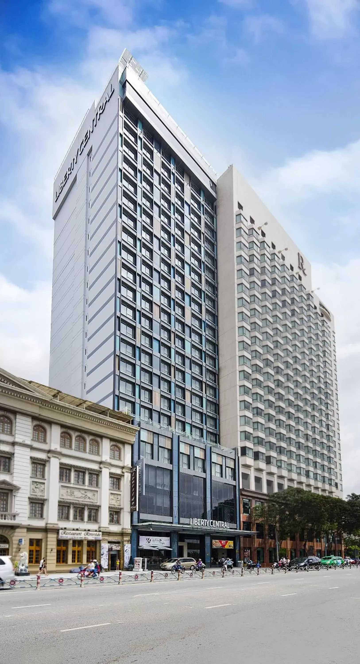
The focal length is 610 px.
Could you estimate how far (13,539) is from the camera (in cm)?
5009

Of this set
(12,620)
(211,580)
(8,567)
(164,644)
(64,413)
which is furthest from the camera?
(64,413)

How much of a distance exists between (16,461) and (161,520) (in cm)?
2501

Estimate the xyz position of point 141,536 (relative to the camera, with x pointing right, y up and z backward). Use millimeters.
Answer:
(-4245, -22385, -66312)

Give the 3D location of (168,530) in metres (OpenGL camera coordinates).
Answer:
(-1.29, -22.48, -68.75)

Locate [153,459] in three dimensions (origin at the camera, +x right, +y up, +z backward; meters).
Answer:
(-3.17, -15.26, -72.69)

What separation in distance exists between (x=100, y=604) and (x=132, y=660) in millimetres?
12274

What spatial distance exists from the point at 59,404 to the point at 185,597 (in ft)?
95.6

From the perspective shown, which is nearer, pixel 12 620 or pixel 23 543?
pixel 12 620

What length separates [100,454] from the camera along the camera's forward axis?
60.7 meters

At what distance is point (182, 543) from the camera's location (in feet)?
247

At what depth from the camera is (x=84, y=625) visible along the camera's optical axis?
18.1m

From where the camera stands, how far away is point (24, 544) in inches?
2002

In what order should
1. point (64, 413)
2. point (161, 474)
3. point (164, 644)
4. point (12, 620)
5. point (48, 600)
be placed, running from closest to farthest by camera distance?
point (164, 644)
point (12, 620)
point (48, 600)
point (64, 413)
point (161, 474)

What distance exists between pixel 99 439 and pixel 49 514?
32.1 feet

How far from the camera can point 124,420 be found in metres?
66.6

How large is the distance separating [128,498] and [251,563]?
22.4 meters

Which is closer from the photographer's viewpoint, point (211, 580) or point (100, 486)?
point (211, 580)

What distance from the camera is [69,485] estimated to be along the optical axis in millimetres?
56312

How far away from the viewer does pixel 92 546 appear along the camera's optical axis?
58.1 meters

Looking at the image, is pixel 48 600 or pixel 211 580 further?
pixel 211 580

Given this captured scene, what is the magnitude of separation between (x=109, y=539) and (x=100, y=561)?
2741 mm

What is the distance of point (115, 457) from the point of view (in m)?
63.0
